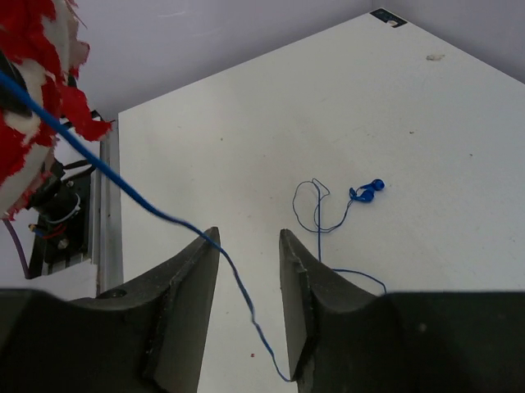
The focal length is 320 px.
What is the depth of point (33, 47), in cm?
9.5
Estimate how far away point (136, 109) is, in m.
0.756
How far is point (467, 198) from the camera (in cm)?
41.5
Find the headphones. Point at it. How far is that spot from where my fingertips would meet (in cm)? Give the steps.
Where the fingertips would meet: at (249, 237), depth ~ 14.9 cm
Headphones: at (378, 184), depth ~ 44.5 cm
Ahead = object depth - fingertip depth = 44.5 - 14.9 = 29.6 cm
Right of the fingertips ~ 16.7 cm
Down from the fingertips ~ -4.0 cm
Total distance = sqrt(ahead**2 + right**2 + down**2) = sqrt(29.6**2 + 16.7**2 + (-4.0)**2) = 34.2 cm
